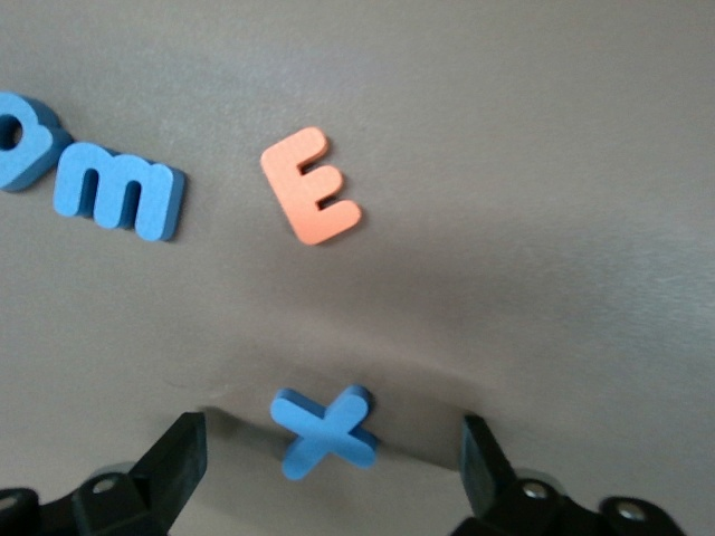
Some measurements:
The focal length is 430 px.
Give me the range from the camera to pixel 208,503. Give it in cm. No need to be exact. 15
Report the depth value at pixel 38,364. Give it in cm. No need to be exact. 15
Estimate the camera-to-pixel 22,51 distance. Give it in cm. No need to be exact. 13
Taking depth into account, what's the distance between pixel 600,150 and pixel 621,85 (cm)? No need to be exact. 2
